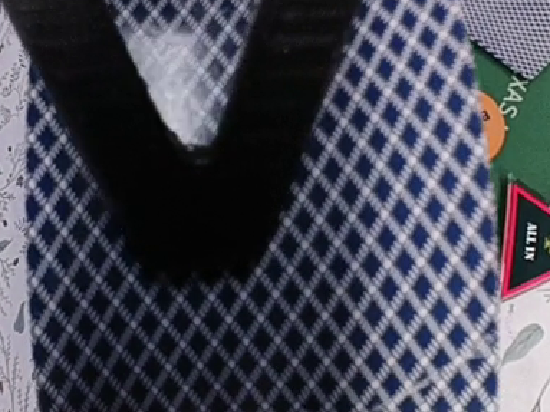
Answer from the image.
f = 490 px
The camera depth at the surface at 374,59 is 6.3 centimeters.
From the lens, the surface at 549,72 is about 24.7 centimeters away.
Taking depth into account, the surface at 287,138 and the surface at 431,12 are 3.0 centimeters apart.
The surface at 431,12 has a depth from the camera of 6.4 centimeters.
In this image, the depth of the surface at 395,42 is roughly 6.3 centimeters.
Along the optical axis, the surface at 536,183 is offset behind the surface at 106,65 by 19.6 centimeters.
The depth of the surface at 287,138 is 5.4 centimeters.
The surface at 549,72 lies at a distance from the surface at 106,65 of about 27.4 centimeters.
